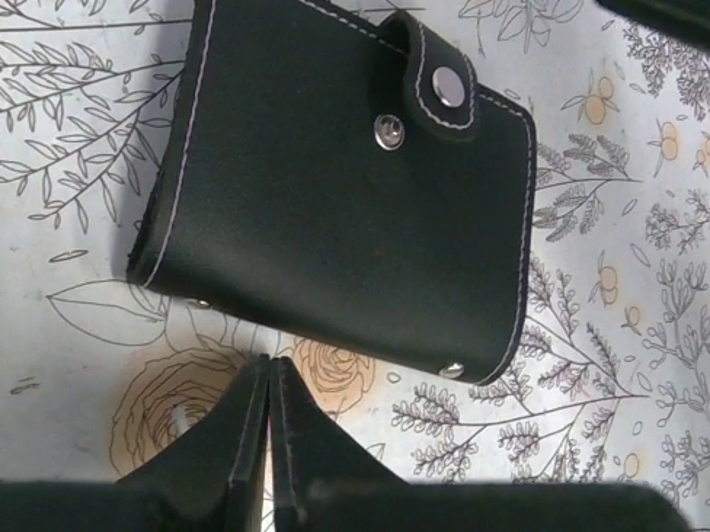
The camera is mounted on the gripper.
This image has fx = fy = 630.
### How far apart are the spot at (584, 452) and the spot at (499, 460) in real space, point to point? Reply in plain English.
I'd say 4.2 cm.

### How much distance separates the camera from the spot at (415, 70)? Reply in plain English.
That's 15.0 cm.

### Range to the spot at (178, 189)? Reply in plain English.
Approximately 12.0 cm.

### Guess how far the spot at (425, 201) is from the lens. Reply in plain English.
Maybe 15.9 cm.

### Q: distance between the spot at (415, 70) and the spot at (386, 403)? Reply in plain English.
That's roughly 8.7 cm.

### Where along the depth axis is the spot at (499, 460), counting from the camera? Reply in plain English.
Roughly 19.8 cm.

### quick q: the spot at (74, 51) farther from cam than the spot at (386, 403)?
no

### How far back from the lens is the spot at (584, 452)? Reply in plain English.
Around 22.3 cm.

